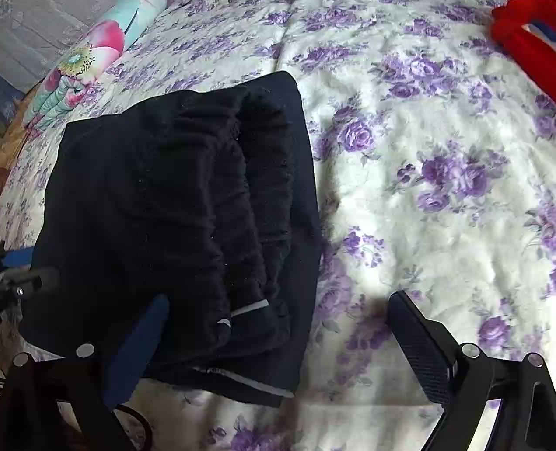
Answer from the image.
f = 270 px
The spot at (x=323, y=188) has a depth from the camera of 6 inches.
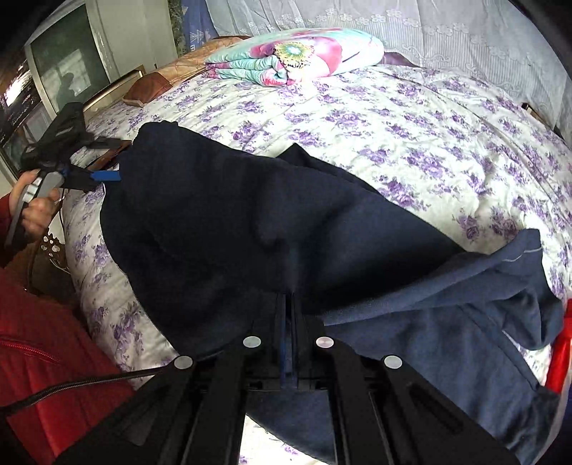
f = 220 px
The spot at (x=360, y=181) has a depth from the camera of 9 inches.
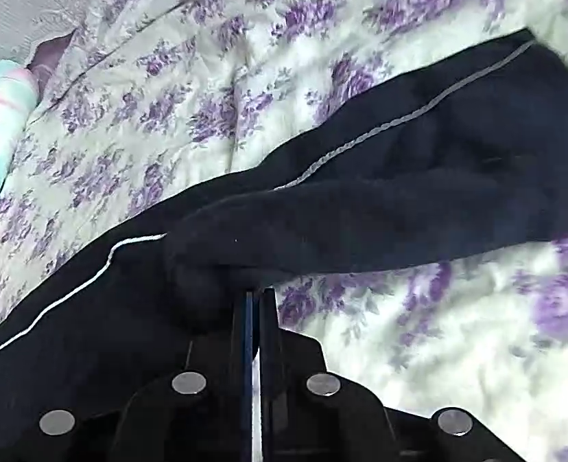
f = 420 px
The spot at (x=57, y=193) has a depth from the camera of 16 inches.
